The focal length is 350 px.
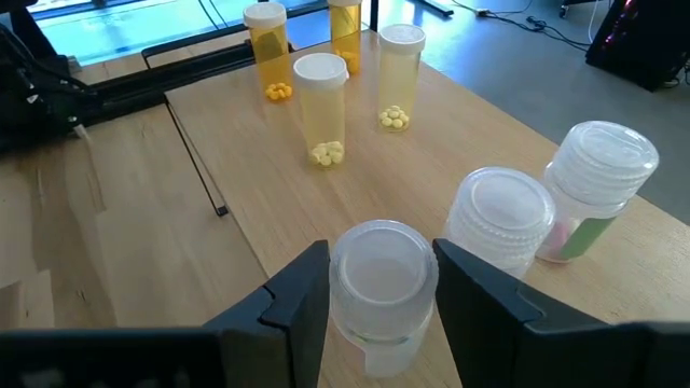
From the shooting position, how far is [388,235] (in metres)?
0.102

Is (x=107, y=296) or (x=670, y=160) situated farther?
(x=670, y=160)

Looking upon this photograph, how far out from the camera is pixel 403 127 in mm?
233

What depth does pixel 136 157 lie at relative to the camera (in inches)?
16.85

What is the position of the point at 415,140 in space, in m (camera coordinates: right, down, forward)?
(0.041, -0.035, 0.226)

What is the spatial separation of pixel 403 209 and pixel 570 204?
0.078 meters

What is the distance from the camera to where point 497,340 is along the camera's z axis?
0.067m

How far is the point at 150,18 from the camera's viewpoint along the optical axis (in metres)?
2.618

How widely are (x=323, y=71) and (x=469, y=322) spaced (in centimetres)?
13.2

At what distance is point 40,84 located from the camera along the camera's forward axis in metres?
0.441

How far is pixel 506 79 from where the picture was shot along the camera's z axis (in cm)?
214.5

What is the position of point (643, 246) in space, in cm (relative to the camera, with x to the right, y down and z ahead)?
(14.5, 2.6, 17.3)

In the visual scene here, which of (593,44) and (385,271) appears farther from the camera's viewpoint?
(593,44)

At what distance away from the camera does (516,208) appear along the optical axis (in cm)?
11.6

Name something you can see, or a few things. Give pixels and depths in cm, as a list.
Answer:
- shelf (474, 130): 23.3 cm

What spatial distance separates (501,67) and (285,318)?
99.82 inches

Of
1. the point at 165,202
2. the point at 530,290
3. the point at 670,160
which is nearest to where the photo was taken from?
the point at 530,290

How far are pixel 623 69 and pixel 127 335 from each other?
111.10 inches
